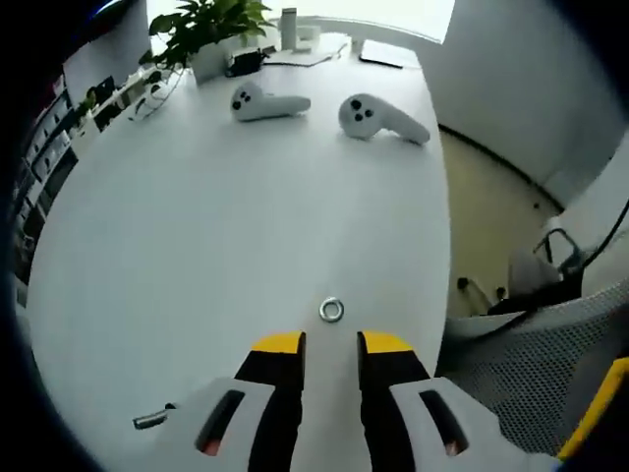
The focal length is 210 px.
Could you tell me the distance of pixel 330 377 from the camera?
0.134 metres

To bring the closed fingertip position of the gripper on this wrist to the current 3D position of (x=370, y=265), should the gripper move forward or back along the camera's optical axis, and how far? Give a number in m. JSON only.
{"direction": "forward", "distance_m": 0.053}

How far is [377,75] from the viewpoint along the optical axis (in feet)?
1.405

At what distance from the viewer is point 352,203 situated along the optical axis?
208 millimetres

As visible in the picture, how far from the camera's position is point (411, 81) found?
438 millimetres

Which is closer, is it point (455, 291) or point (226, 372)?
point (226, 372)

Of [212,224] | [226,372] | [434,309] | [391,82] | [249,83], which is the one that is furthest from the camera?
[391,82]

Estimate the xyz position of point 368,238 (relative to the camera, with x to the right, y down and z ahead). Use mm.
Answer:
(37, -1, 189)

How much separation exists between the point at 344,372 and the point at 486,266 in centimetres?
133.5

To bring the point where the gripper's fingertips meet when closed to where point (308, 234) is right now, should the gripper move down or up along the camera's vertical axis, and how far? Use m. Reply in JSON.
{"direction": "up", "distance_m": 0.055}

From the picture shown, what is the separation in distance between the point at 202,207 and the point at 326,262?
0.147m

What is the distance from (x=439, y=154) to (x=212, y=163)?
0.321 metres

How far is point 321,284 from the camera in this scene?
16.8cm

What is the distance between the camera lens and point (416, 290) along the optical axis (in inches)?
6.63

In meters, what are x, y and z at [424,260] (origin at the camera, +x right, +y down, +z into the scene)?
(0.091, 0.019, 0.182)

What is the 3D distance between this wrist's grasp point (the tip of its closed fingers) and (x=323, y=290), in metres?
0.043

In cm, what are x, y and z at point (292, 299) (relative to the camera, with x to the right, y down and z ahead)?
(-2.8, 4.7, 16.1)

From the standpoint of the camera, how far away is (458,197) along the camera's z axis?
1257mm

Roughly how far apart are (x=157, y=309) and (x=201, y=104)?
0.423 meters

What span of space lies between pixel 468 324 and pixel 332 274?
5.26 inches

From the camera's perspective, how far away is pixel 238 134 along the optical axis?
0.260 meters

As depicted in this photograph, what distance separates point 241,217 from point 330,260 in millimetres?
98

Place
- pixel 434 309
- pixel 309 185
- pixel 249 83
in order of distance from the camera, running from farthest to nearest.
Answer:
1. pixel 249 83
2. pixel 309 185
3. pixel 434 309

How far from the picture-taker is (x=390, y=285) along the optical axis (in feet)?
0.557

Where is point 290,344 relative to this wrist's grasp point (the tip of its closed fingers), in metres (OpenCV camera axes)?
(-0.015, 0.000, -0.034)

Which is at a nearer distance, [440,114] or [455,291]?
[455,291]

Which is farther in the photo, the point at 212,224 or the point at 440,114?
the point at 440,114
